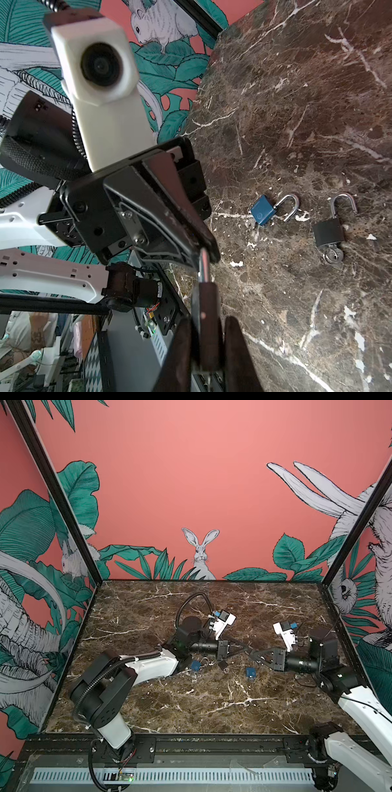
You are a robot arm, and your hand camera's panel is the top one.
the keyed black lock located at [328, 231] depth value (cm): 25.7
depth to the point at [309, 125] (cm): 34.3
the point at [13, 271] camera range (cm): 36.5
